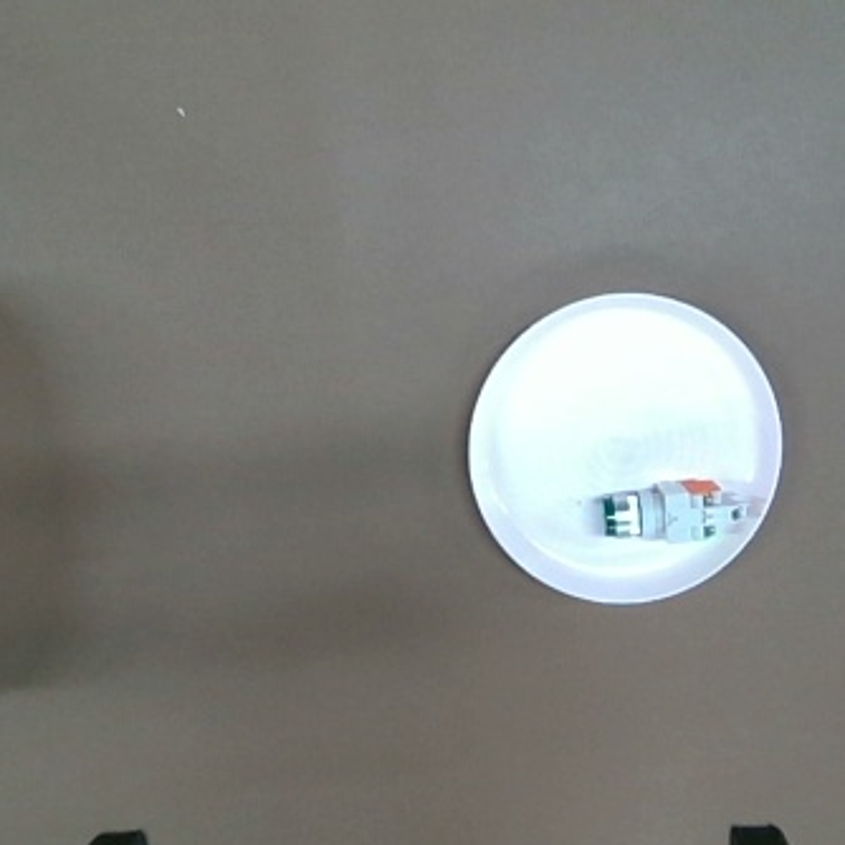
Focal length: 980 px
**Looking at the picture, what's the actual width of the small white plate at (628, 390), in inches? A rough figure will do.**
7 in

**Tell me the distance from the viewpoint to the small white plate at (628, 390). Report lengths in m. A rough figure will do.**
0.59 m

